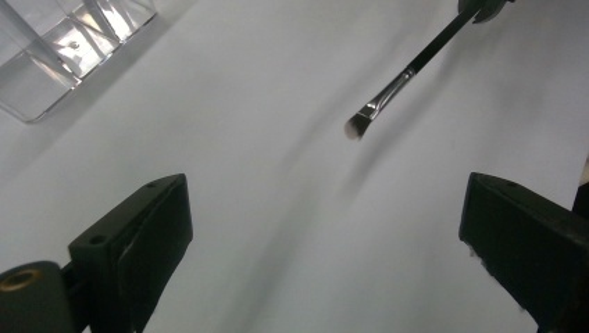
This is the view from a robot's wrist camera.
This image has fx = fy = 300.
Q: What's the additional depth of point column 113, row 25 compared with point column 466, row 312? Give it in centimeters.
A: Roughly 4.9 cm farther from the camera.
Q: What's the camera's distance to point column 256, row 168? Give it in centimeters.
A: Roughly 19.2 cm.
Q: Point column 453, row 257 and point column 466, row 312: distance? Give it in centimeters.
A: Estimated: 2.9 cm.
